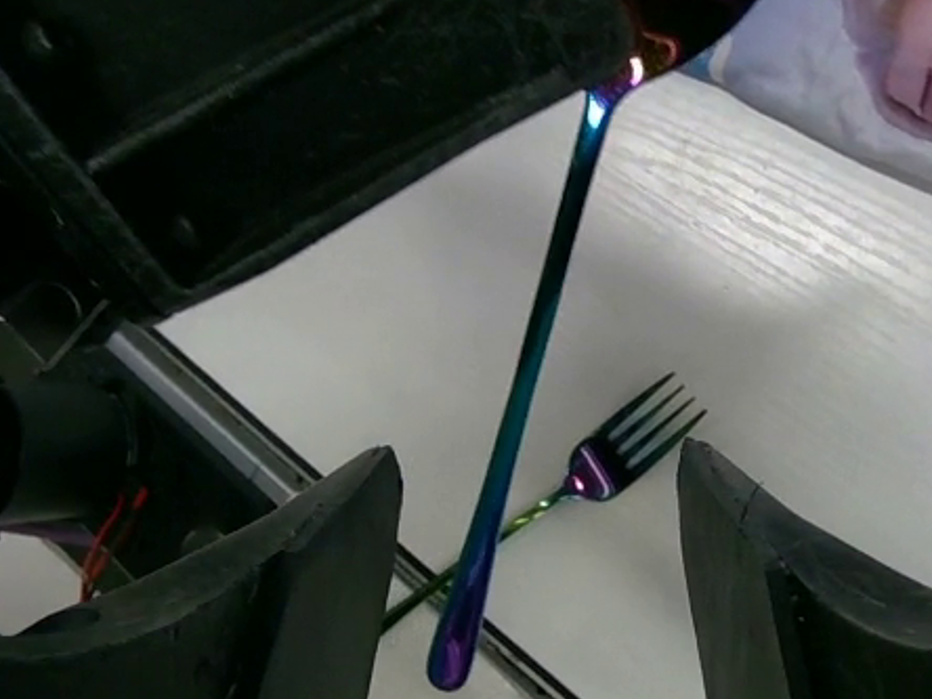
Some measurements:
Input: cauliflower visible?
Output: Nope.
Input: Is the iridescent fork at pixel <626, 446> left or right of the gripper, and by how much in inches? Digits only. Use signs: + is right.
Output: 1
